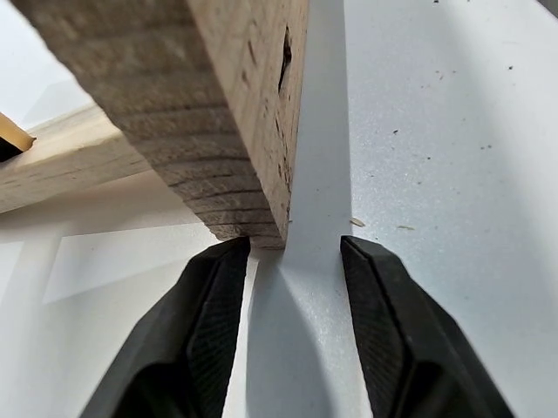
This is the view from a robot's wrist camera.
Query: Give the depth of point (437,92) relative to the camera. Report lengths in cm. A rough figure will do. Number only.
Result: 13
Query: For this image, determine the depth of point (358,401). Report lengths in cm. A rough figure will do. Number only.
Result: 8
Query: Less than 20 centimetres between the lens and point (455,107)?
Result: yes
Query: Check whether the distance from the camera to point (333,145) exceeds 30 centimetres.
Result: no
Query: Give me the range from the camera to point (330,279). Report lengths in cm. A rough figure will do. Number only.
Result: 10
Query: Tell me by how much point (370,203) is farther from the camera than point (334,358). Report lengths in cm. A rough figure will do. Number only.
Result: 2
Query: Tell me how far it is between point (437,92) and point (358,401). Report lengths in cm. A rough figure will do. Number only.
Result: 14
